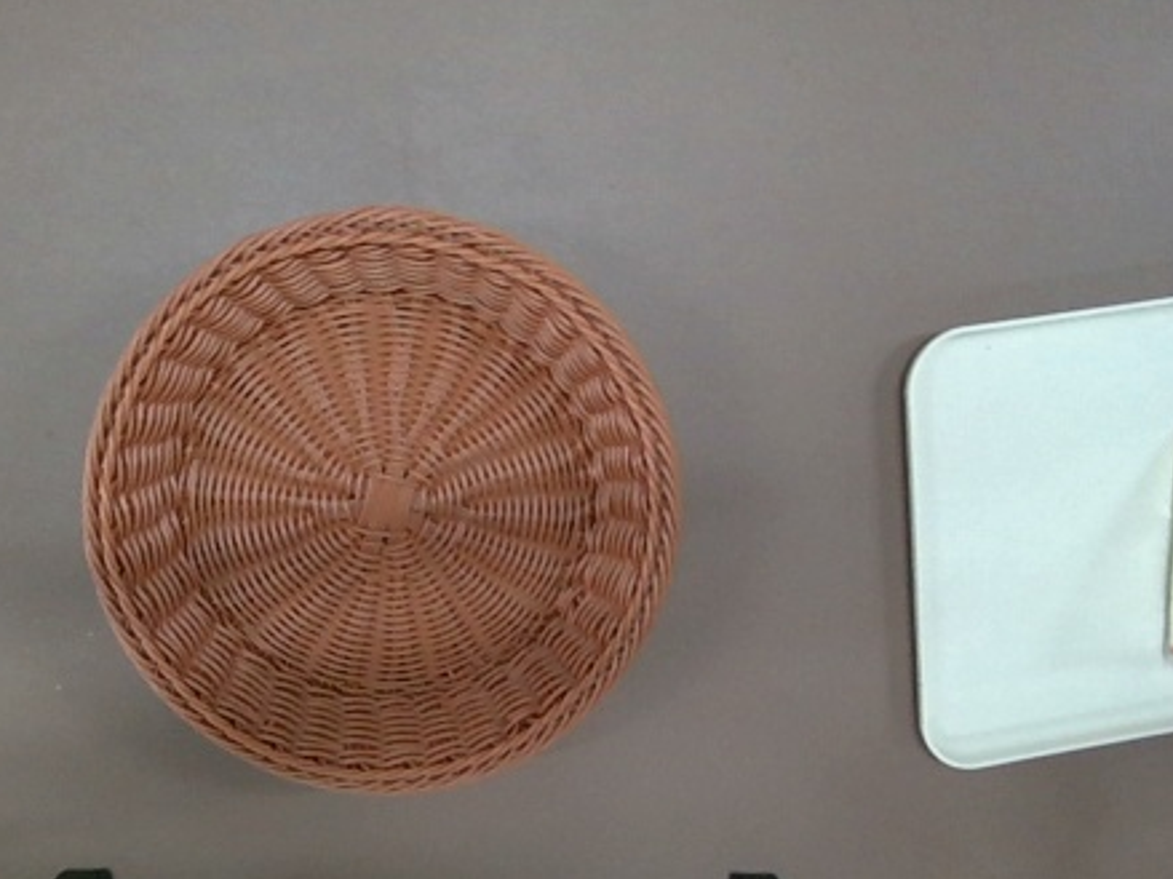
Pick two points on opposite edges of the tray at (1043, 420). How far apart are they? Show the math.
Actual span ≈ 26.6 cm
Opposite edges: (1109, 309), (1169, 730)
Span in pixels = √((1169 - 1109)² + (730 - 309)²) = 425 px
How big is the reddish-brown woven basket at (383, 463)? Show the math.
Actual span ≈ 28.7 cm
Opposite edges: (174, 293), (588, 706)
Span in pixels = √((588 - 174)² + (706 - 293)²) = 585 px
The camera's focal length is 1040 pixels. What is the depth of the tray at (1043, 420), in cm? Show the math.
Distance = focal length · actual span / span in pixels = 1040 · 26.6 / 425 = 65.1 cm
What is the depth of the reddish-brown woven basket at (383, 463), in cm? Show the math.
Distance = focal length · actual span / span in pixels = 1040 · 28.7 / 585 = 51.0 cm
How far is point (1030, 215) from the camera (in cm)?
56.9
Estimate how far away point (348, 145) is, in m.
0.524
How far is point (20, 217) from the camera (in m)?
0.516
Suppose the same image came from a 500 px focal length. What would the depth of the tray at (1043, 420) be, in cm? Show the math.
Distance = focal length · actual span / span in pixels = 500 · 26.6 / 425 = 31.3 cm
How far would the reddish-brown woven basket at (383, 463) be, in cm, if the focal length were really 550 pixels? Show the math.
Distance = focal length · actual span / span in pixels = 550 · 28.7 / 585 = 27.0 cm
